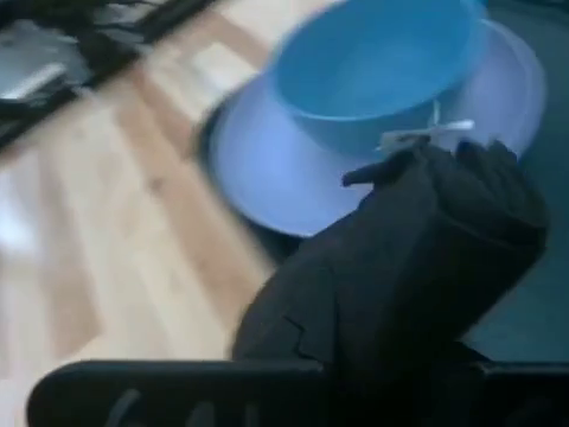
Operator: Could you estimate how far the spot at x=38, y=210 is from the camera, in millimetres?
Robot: Roughly 452 mm.
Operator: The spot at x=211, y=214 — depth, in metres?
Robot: Depth: 0.350 m.
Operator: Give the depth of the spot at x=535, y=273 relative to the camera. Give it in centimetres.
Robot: Its depth is about 22.3 cm.
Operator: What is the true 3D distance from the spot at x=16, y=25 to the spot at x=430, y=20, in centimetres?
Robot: It's about 98.3 cm.
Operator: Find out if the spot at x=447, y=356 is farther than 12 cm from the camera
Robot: no
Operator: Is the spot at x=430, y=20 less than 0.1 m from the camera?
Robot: no
